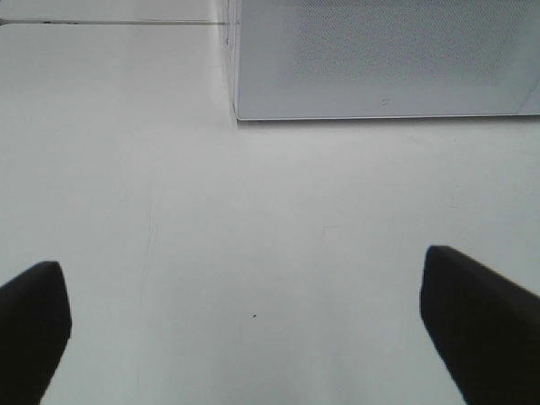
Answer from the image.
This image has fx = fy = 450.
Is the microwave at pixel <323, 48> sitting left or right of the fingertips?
right
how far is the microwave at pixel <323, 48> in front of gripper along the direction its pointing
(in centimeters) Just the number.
37.5
